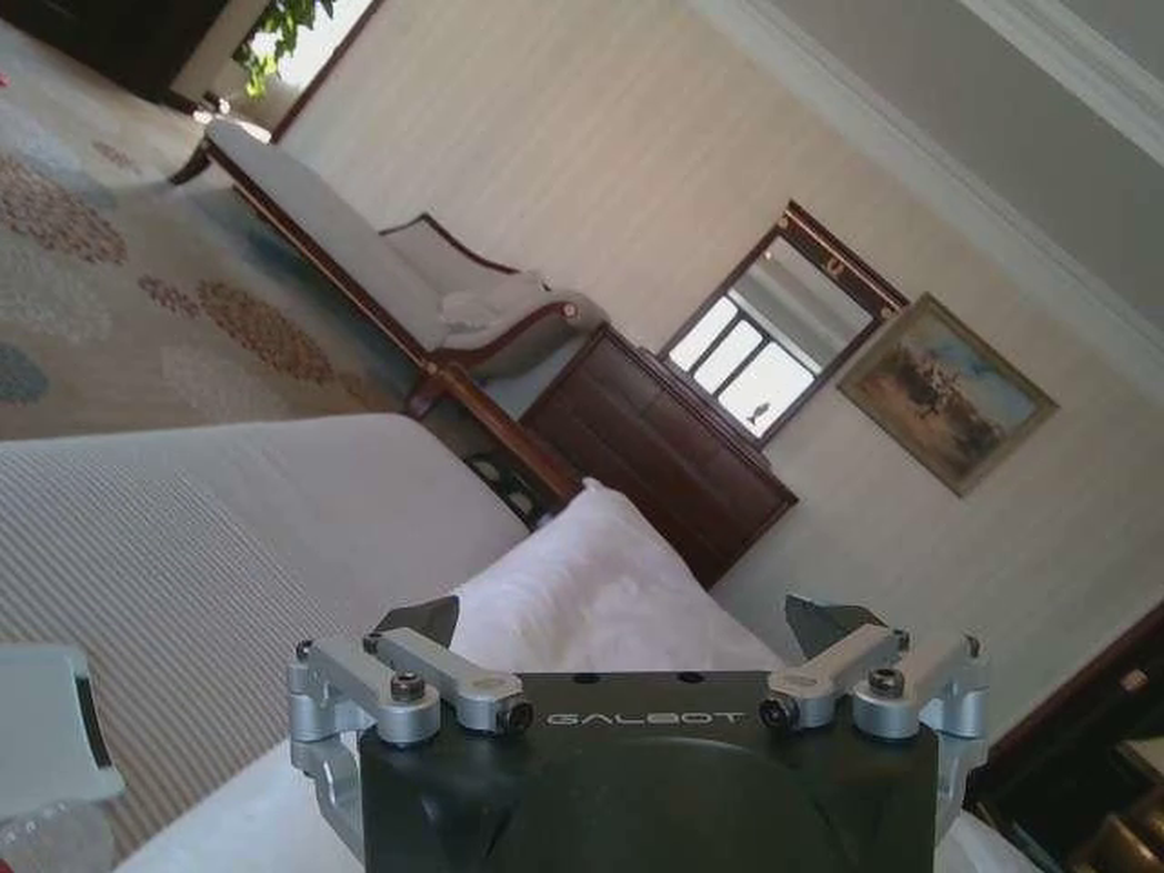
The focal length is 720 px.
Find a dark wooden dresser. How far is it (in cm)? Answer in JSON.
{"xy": [628, 426], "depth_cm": 318.4}
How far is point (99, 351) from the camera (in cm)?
181.9
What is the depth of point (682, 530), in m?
3.172
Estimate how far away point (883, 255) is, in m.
3.377
